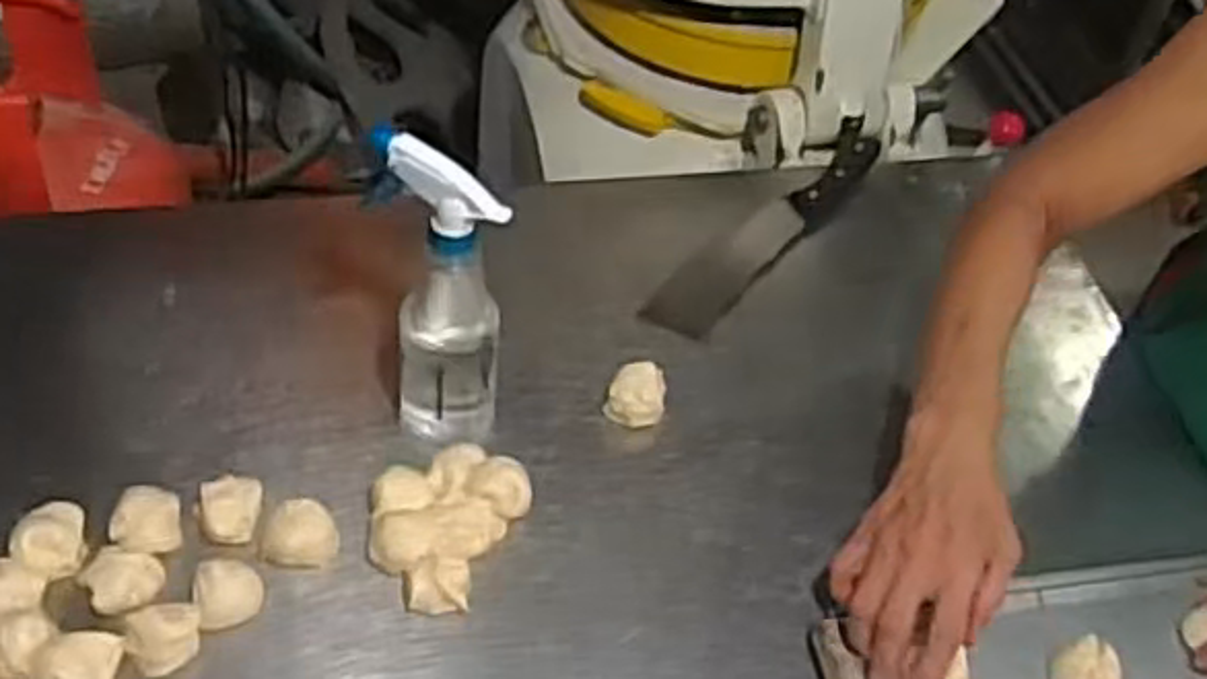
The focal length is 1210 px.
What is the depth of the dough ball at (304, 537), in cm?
80.1
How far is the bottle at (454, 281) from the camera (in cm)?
80.1
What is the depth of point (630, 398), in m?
0.893
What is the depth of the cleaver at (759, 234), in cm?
106.4
